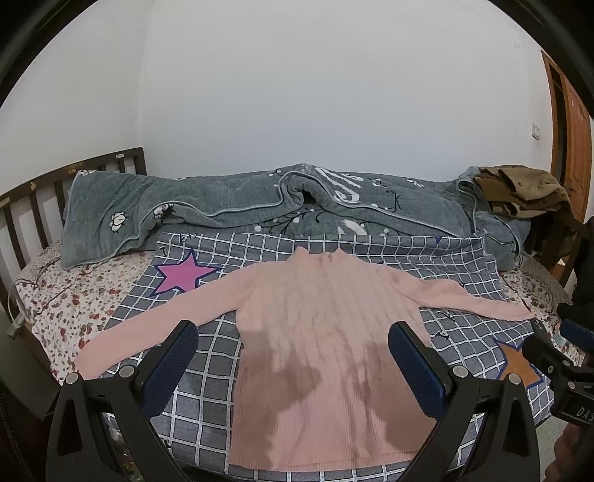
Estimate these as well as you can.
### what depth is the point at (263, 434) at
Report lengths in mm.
228 mm.

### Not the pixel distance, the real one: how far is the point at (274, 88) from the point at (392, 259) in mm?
831 mm.

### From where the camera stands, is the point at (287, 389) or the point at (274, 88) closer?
The point at (287, 389).

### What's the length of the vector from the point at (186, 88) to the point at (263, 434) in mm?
1262 mm.

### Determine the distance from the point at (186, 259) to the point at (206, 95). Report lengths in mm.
796 mm.

